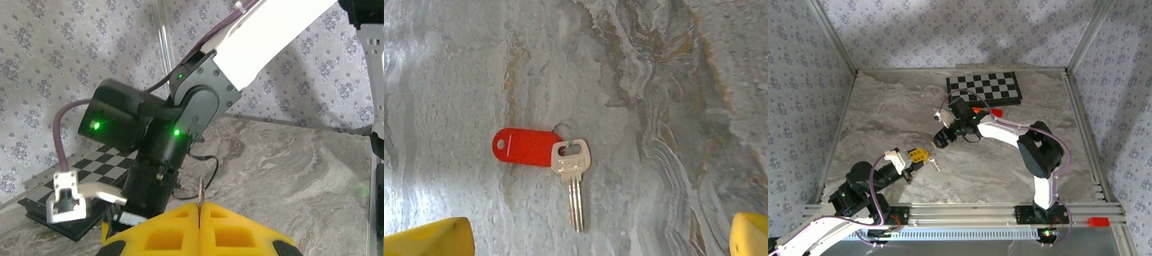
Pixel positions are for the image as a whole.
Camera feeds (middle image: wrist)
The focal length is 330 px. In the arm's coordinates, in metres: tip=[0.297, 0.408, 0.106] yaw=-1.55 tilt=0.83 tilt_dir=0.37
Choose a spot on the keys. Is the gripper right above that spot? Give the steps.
Keys: at (539, 149)
Going straight down, the gripper lands at: (659, 224)
Error right in the picture ≈ -0.070 m
Error up in the picture ≈ 0.045 m
Picture right, in the arm's axes = (cos(yaw), sin(yaw)) = (cos(-1.55), sin(-1.55)) = (0.021, -1.000)
Picture up, in the arm's axes = (-sin(yaw), cos(yaw)) = (1.000, 0.021)
Move = error right × picture right + error up × picture up = -0.070 × (0.021, -1.000) + 0.045 × (1.000, 0.021) = (0.044, 0.071) m
New position = tip + move = (0.297, 0.408) + (0.044, 0.071) = (0.341, 0.479) m
Length of the move = √(0.044² + 0.071²) = 0.084 m
Lined up (within 0.02 m)? 0.084 ≥ 0.02, so no
